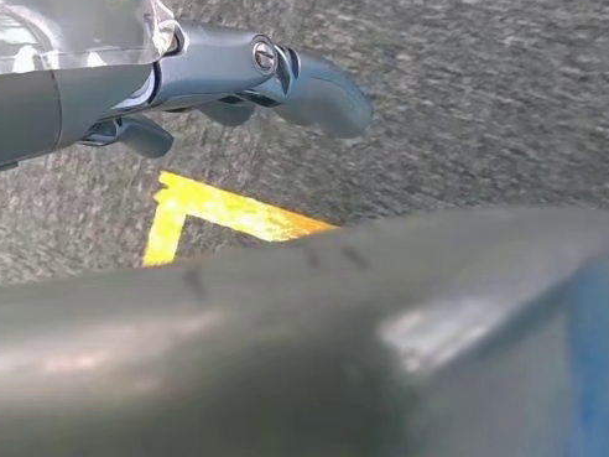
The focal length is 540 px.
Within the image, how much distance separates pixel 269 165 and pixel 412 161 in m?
0.114

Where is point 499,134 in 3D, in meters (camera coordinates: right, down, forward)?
(0.140, -0.068, 0.415)

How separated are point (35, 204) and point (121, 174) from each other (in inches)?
4.06

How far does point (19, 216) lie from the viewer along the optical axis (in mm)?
505

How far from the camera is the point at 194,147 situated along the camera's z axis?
0.462m

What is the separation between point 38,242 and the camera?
1.649ft

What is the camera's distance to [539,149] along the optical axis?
411 mm

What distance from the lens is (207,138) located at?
0.459 m

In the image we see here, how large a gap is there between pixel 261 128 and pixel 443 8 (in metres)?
0.161

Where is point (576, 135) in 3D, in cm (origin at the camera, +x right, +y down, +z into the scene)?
(18.8, -6.4, 40.6)

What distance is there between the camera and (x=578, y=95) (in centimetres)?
40.4

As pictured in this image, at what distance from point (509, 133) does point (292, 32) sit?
0.594 feet

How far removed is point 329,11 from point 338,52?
32 millimetres

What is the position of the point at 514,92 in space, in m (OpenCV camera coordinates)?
(0.148, -0.097, 0.411)

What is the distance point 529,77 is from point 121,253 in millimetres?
361

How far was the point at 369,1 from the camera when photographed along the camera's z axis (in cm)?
42.4

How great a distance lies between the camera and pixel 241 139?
1.487 ft

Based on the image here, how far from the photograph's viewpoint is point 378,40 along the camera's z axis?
0.426 meters
